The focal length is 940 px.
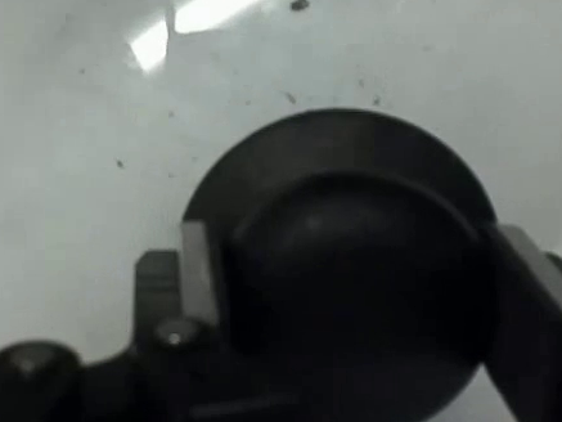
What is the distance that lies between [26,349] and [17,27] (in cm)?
15.9

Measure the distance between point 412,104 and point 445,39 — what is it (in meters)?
0.019

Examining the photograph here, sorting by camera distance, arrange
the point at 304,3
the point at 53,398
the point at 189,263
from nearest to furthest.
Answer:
the point at 53,398
the point at 189,263
the point at 304,3

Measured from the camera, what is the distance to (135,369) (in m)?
0.121

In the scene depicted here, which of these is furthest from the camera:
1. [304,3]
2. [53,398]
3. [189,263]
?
[304,3]

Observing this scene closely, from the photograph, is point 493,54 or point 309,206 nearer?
point 309,206

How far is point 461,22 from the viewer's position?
25.5 cm

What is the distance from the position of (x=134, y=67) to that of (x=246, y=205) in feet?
0.334

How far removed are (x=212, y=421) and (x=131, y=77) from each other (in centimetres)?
17.0

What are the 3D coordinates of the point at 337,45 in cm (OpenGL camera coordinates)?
(1.5, 4.5, -25.6)

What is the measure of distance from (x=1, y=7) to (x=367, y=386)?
154 mm

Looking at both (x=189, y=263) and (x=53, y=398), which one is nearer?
(x=53, y=398)

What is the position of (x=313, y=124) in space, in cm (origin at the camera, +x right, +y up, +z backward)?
(0.6, 1.7, -18.1)

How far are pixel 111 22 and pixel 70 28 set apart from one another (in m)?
0.012

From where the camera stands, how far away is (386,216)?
164mm

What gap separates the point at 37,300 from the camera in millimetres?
271

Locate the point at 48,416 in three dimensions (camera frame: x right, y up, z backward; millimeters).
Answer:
(-27, -24, -106)

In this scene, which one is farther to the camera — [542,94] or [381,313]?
[542,94]

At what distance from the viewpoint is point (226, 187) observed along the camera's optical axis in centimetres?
17.8

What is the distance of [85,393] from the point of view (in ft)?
0.390

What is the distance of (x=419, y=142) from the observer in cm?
17.9

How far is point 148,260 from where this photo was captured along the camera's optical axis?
0.155 metres

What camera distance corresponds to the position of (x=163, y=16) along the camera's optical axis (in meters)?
0.254
